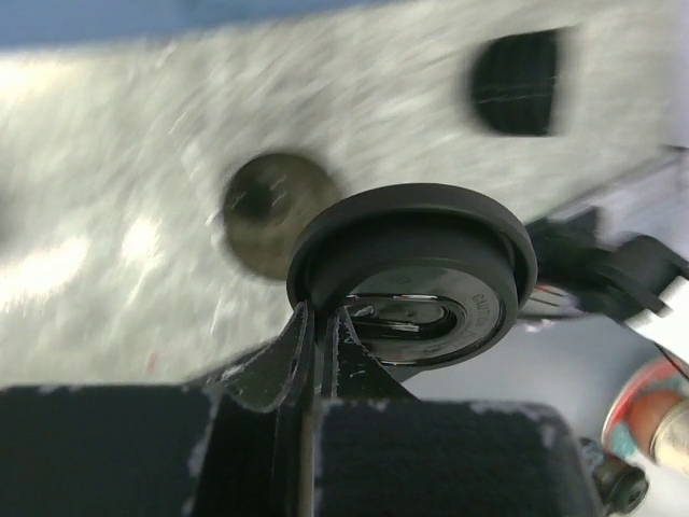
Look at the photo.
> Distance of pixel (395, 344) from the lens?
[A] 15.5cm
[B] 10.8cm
A
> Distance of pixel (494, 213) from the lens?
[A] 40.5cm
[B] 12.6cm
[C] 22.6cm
B
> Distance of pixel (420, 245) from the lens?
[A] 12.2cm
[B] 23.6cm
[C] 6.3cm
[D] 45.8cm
A
